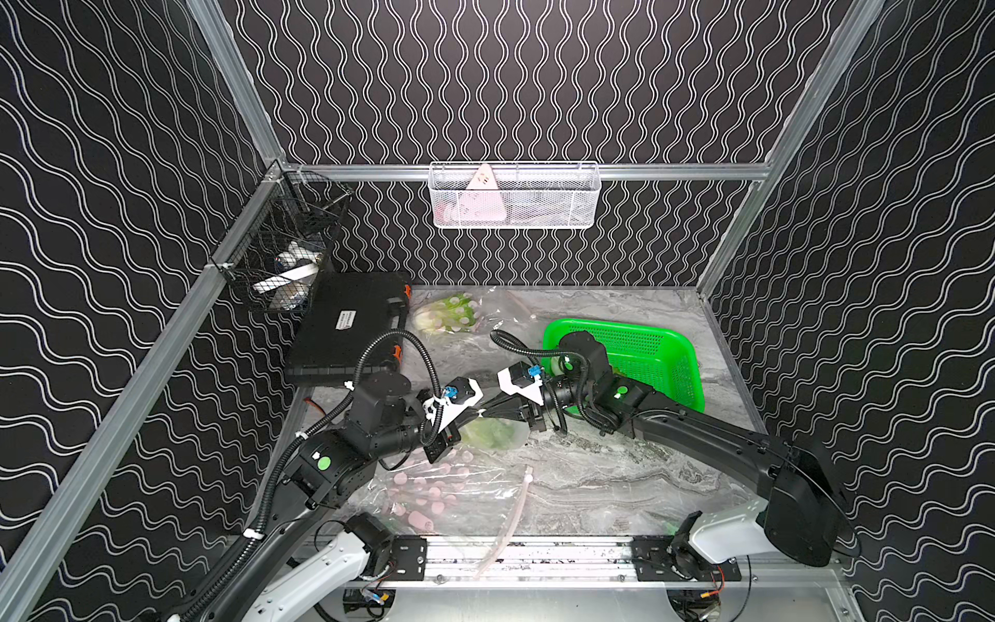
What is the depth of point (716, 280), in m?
1.213
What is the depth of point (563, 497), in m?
0.840
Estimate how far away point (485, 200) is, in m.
0.881
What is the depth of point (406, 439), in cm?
55.0
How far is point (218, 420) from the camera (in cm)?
75.6
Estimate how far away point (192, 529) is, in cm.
68.6
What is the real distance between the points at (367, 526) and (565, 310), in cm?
77.5
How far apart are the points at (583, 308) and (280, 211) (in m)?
0.876
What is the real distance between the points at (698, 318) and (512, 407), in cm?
79.4
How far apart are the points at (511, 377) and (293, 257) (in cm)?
60.6
